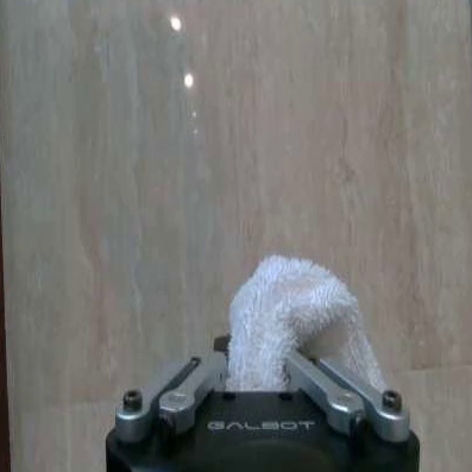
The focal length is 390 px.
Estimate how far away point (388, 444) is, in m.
0.12
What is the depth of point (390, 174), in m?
0.38
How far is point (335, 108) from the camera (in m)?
0.38
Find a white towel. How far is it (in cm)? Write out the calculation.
Pixel: (284, 309)
Edges: (231, 323), (363, 323)
Span in pixels = 363 − 231 = 132 px
Real span ≈ 6.2 cm
Distance = focal length × real span / span in pixels = 390 × 6.2 / 132 = 18.3 cm
